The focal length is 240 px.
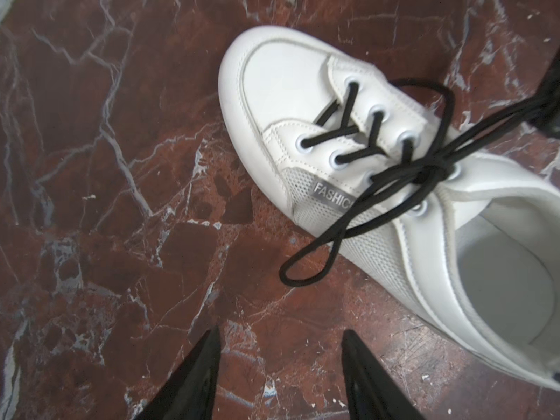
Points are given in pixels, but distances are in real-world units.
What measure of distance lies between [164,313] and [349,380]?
155mm

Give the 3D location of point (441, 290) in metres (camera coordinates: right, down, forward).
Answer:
(0.068, 0.032, 0.099)

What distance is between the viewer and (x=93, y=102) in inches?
7.77

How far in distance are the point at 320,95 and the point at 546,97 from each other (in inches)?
3.53

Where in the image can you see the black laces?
[429,170]

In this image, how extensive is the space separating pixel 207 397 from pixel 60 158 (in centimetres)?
22.4

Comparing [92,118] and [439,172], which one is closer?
[439,172]

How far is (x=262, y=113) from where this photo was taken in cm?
13.2

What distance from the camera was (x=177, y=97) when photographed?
0.189 metres

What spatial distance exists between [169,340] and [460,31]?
0.302 metres

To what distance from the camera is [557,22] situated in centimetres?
15.7

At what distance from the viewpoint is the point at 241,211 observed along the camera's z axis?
18.1 cm

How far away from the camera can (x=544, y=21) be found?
0.158m

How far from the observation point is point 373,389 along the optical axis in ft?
0.212

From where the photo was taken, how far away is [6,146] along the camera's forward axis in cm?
20.7

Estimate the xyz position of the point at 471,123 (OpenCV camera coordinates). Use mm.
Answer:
(133, -56, 162)

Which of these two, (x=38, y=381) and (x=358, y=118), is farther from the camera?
(x=38, y=381)
